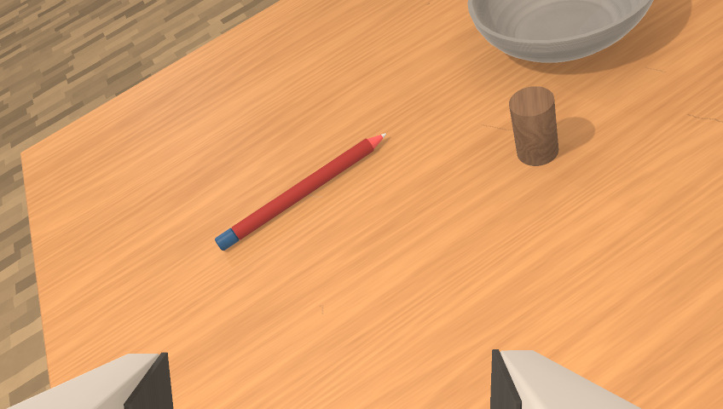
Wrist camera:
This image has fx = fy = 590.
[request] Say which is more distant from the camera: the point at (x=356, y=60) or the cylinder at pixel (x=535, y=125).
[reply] The point at (x=356, y=60)
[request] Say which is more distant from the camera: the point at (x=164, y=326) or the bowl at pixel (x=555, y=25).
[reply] The bowl at pixel (x=555, y=25)
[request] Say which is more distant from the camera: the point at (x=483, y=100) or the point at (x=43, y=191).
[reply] The point at (x=43, y=191)
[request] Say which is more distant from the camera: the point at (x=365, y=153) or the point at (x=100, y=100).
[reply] The point at (x=100, y=100)
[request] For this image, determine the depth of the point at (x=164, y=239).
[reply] 417 mm
